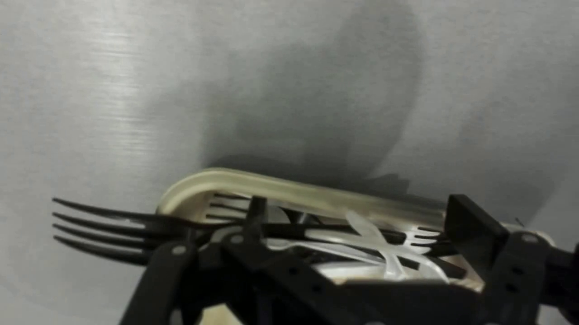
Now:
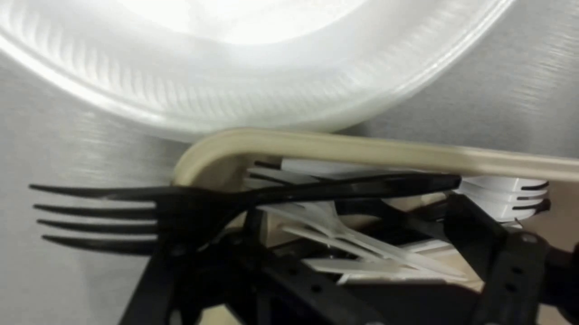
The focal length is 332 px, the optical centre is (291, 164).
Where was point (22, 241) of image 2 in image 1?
[28, 123]
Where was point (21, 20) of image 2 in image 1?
out of view
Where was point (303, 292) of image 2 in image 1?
on the gripper
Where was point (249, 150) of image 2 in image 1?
moved
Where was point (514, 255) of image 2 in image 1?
on the gripper
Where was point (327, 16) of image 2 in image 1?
out of view
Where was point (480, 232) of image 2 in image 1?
on the gripper
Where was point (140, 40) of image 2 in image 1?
out of view
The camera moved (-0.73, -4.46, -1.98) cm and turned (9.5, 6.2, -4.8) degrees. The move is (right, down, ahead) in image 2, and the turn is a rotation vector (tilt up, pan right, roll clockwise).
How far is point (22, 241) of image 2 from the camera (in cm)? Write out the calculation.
In image 1: (28, 123)
Lens distortion: small
Corrected for the turn = (28, 123) rotated by (-9.5, -6.2, 4.8) degrees = (-30, 152)
Parallax in y = 152 − 241 = -89 px
Pixels from centre = 152 − 164 = -12 px
Depth = (focal length × move down − pixels from centre × move ahead) / parallax = (332 × (-4.46) − (-12) × (-1.98)) / (-89) = (-1480.72 − 23.76) / (-89) = -1504.48 / (-89) = 16.9 cm
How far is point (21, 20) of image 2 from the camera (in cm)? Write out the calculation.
In image 1: out of view, so can't triangulate
Depth by eye ≈ 11.2 cm
